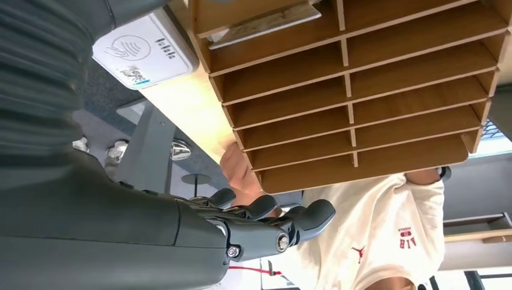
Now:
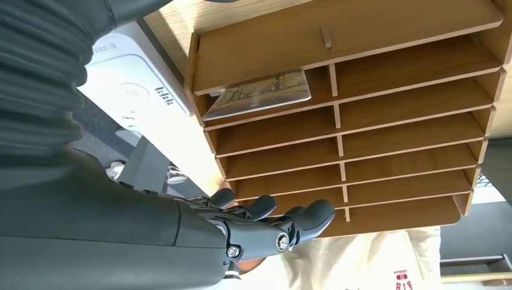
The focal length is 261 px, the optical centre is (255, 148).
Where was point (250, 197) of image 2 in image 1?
[258, 146]
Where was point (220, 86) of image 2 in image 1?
[223, 26]
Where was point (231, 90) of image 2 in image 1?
[235, 28]
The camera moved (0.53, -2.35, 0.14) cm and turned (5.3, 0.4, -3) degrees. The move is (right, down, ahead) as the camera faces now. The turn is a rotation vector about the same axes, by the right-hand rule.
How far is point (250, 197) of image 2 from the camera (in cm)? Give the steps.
In image 1: (258, 146)
Lens distortion: small
Without the rotation = (258, 146) rotated by (-5.3, -0.4, 3) degrees = (256, 170)
Parallax in y = 170 − 197 = -27 px
Pixels from centre = 170 − 148 = 22 px
Depth = (focal length × move down − pixels from centre × move ahead) / parallax = (261 × (-2.35) − 22 × 0.14) / (-27) = (-613.35 − 3.08) / (-27) = -616.43 / (-27) = 22.8 cm
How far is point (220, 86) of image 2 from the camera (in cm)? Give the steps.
In image 1: (223, 26)
Lens distortion: small
Without the rotation = (223, 26) rotated by (-5.3, -0.4, 3) degrees = (228, 53)
Parallax in y = 53 − 86 = -33 px
Pixels from centre = 53 − 148 = -95 px
Depth = (focal length × move down − pixels from centre × move ahead) / parallax = (261 × (-2.35) − (-95) × 0.14) / (-33) = (-613.35 − (-13.3)) / (-33) = -600.05 / (-33) = 18.2 cm
